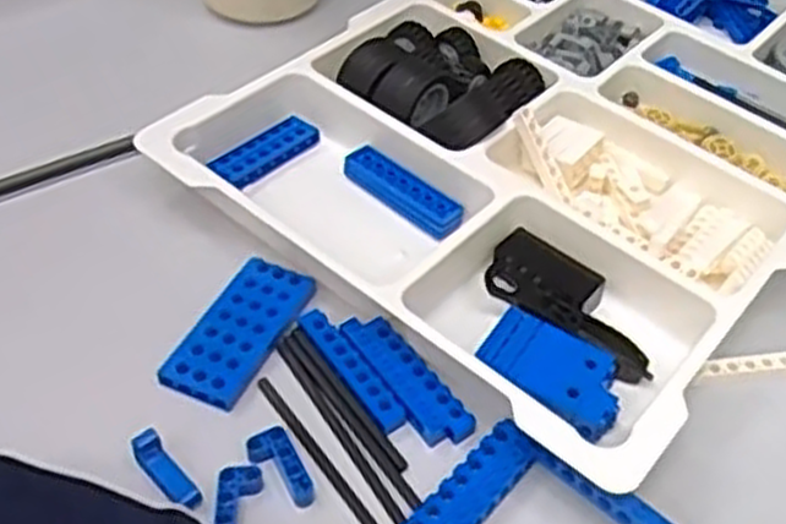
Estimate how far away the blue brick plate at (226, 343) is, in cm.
38.8
